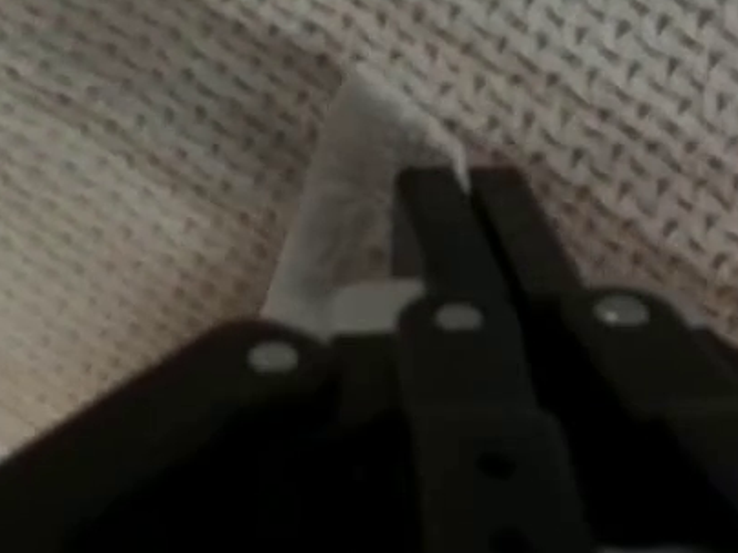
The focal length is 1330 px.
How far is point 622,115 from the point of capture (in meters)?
0.19

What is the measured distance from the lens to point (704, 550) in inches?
3.99

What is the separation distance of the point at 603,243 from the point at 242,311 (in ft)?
0.19

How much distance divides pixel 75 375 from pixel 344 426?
0.12 m

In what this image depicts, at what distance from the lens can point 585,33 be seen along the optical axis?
0.601 feet

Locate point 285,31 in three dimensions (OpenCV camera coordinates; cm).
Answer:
(-1.2, -3.5, 19.1)

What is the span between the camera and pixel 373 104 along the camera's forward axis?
192 mm

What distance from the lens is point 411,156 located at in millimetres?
194

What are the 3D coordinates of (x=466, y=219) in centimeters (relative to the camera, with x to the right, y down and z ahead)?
(1.1, -0.7, 15.2)

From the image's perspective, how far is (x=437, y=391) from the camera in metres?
0.11

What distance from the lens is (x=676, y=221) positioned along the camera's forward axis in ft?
0.63

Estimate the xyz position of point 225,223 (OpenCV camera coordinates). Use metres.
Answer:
(-0.023, -0.008, 0.209)

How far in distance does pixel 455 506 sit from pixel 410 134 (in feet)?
0.34

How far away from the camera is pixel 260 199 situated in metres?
0.21

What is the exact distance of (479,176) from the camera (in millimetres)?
166

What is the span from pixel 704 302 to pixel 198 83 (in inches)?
3.14
